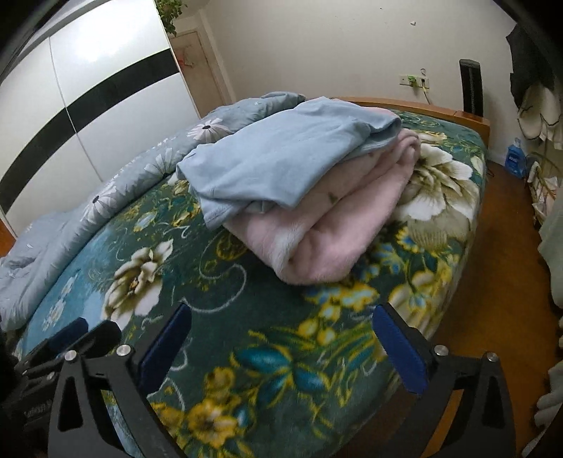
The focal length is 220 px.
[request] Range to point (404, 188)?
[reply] 239 millimetres.
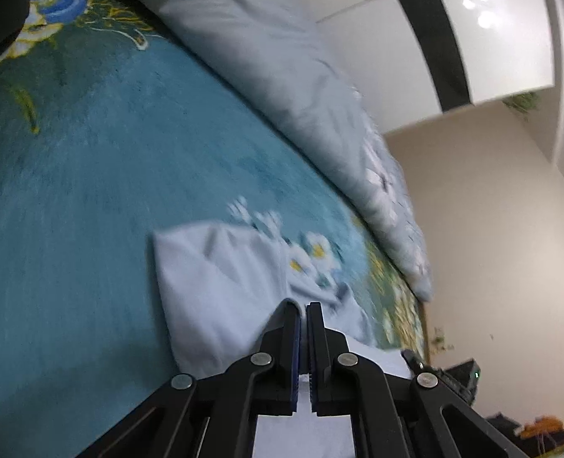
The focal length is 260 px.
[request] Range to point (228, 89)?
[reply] 305 millimetres.
